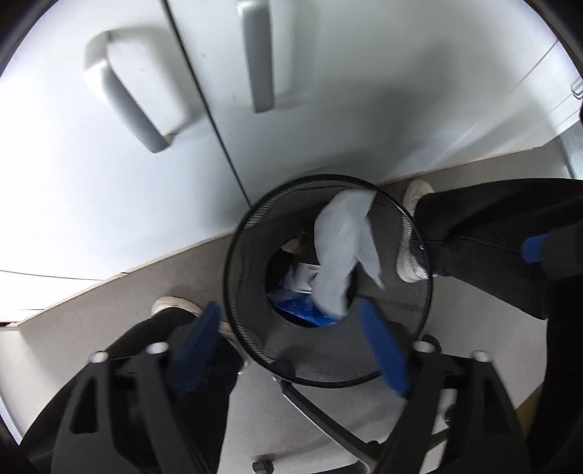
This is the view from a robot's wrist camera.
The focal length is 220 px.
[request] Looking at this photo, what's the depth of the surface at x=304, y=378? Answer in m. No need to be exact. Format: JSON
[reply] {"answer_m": 0.22}
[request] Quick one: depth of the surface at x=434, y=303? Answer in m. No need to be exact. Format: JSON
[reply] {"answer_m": 0.50}
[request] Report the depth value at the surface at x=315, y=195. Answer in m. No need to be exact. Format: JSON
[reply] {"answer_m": 0.30}
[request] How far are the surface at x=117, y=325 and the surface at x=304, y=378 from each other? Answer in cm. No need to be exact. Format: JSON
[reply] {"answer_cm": 54}
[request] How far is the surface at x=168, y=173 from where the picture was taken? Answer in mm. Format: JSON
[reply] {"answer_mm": 173}
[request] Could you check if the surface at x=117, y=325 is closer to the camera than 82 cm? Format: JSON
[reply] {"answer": true}
